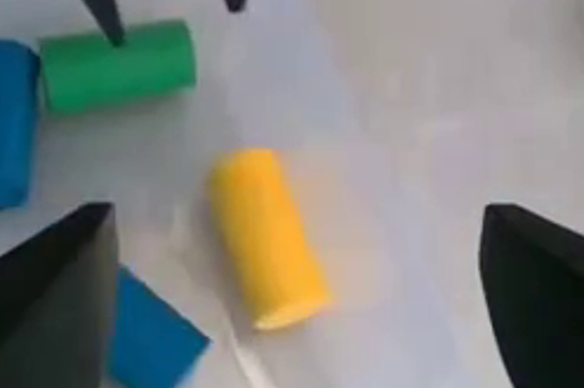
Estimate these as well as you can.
1. Would a hand coming straight in from the left edge of the frame pass the green cylinder at <116, 67>'s horizontal position before reaching the yellow cylinder at <264, 233>'s?
yes
2. Coming at the yellow cylinder at <264, 233> from the same side as the blue block at <154, 337>: is that the left or right in the camera image?
left
3. Viewing this photo on a small screen that starts at the top and scrolls down, which of the green cylinder at <116, 67> or the blue block at <154, 337> comes into view first?
the green cylinder
